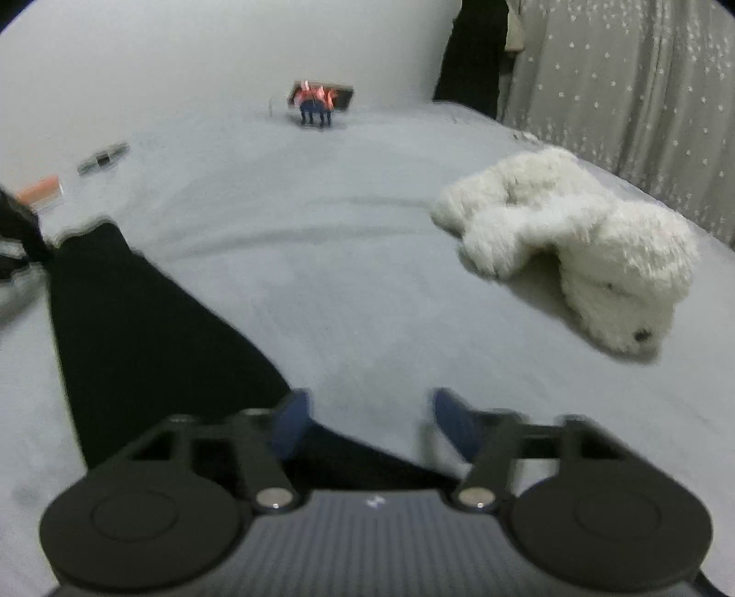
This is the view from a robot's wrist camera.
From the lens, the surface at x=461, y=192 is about 33 centimeters away.
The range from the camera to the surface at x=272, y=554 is 4 centimeters.
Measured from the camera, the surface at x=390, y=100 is 173 centimeters away.
